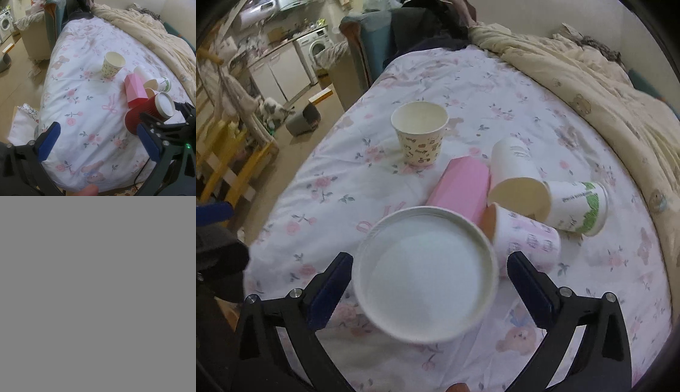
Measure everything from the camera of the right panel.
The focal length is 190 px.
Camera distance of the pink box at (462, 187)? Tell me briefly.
Somewhere near 177 millimetres.
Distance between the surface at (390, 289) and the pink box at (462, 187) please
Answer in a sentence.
I get 129 millimetres.
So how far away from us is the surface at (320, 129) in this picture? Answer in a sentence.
It's about 1158 millimetres away.
